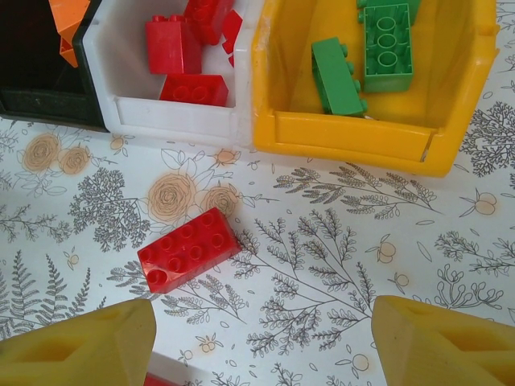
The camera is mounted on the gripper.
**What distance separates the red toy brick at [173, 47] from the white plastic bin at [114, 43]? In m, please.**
Approx. 0.043 m.

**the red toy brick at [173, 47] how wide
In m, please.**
Approx. 0.043 m.

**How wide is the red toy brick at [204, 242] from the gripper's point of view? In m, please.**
Approx. 0.034 m.

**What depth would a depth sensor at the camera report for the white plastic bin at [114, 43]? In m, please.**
Approx. 0.220 m.

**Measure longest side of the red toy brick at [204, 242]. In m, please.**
Approx. 0.065 m.

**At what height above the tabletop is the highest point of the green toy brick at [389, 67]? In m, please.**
Approx. 0.026 m.

